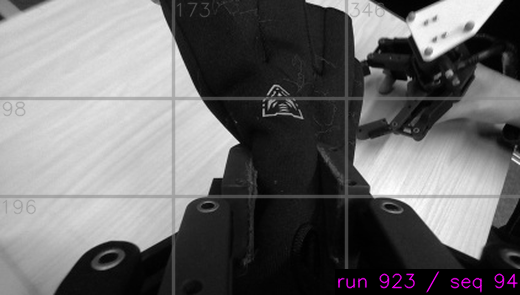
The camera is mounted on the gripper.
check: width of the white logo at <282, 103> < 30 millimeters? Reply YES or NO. YES
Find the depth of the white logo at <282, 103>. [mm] 93 millimeters
